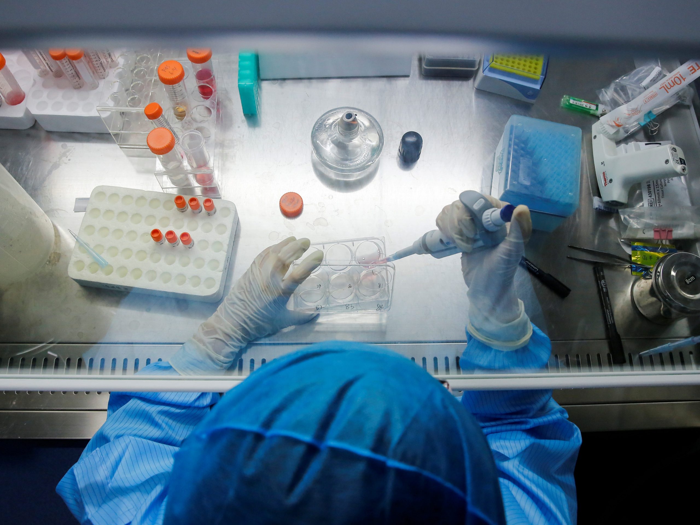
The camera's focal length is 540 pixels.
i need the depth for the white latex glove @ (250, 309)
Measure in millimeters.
I'd say 656 mm.

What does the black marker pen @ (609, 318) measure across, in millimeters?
Best guess: 11 mm.

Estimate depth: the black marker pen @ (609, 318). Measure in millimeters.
Looks like 701 mm.

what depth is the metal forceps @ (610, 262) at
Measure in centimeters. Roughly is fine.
Close to 72 cm.

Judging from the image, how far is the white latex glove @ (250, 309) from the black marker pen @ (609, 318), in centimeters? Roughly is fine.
Around 46 cm.

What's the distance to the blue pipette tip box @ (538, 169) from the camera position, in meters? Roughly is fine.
Maybe 0.68 m.

